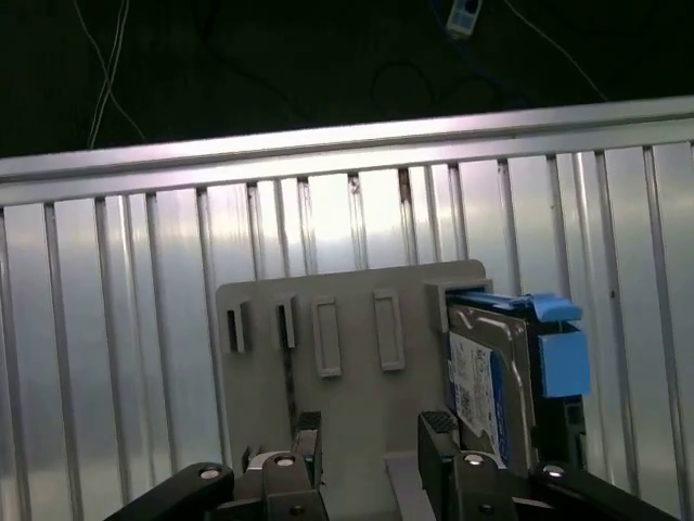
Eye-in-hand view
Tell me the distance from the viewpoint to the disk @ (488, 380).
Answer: 23 centimetres
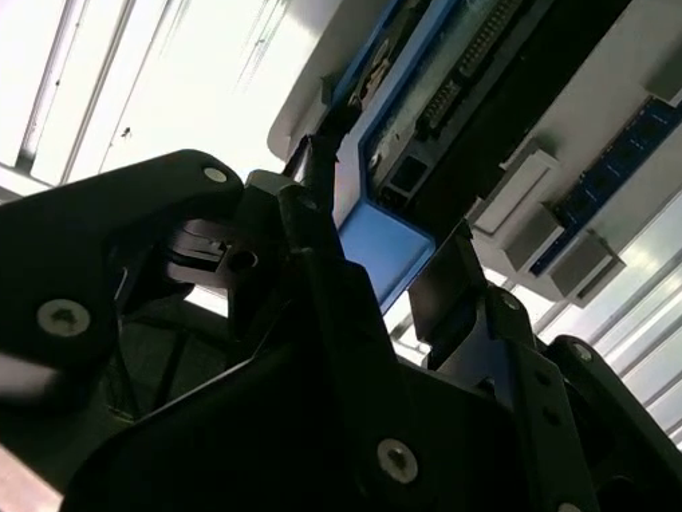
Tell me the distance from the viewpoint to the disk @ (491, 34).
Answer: 11 centimetres
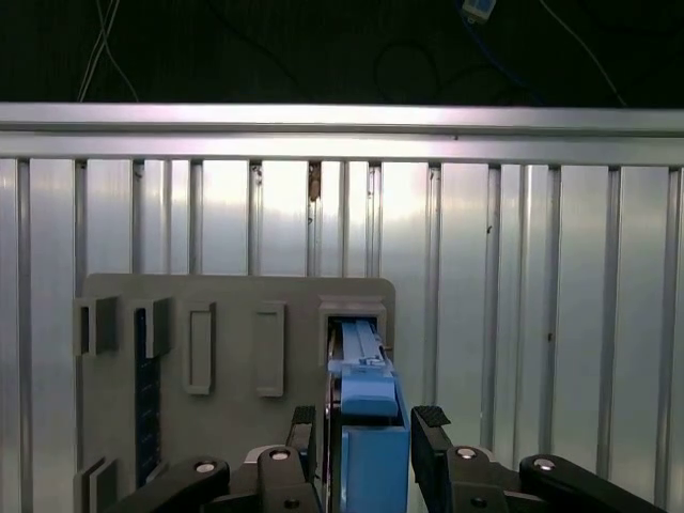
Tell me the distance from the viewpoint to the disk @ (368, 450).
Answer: 12 centimetres
